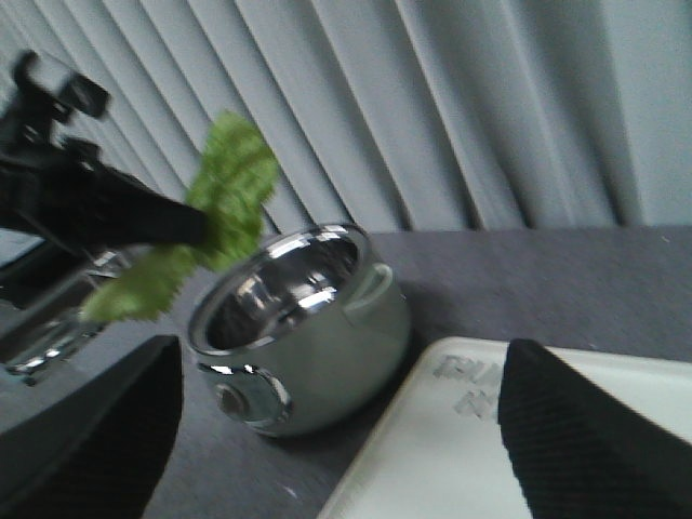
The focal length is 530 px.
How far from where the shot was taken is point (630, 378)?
18.08 inches

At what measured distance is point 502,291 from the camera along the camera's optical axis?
0.660 metres

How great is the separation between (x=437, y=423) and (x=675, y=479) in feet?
1.547

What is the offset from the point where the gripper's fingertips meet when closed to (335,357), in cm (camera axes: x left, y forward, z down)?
(1.0, 41.0, 8.4)

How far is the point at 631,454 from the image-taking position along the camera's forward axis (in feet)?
0.244

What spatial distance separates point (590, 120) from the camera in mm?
612

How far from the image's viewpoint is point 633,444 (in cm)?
7.7

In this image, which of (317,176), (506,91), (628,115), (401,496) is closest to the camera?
(401,496)

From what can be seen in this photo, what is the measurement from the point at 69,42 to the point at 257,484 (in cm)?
104.1

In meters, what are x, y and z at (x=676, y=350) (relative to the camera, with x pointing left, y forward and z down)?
(-0.288, 0.473, 0.095)

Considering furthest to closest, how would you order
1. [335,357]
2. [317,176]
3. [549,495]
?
[317,176] > [335,357] > [549,495]

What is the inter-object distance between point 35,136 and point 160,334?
0.702 metres

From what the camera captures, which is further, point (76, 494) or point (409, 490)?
point (409, 490)

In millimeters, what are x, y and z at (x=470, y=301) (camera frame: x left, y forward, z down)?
(-155, 669, 73)

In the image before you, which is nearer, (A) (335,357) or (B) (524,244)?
(A) (335,357)

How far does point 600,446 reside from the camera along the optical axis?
0.077 meters

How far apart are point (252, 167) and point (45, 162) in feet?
0.419

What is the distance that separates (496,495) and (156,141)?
107.3 centimetres

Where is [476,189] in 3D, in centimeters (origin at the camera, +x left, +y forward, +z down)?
(-18.4, 76.2, -7.5)

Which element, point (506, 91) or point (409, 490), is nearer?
point (409, 490)

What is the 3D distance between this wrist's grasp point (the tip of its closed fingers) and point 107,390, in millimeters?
50

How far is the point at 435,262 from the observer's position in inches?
31.08

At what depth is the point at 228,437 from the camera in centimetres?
64.9

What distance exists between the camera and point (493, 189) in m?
0.739

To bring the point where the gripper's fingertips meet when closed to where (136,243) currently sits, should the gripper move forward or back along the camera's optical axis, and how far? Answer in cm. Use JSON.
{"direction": "forward", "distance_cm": 23.9}

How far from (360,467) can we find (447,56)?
48.0 cm

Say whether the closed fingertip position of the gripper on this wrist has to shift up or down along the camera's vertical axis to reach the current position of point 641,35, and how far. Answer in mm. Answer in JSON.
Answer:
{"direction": "up", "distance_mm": 228}
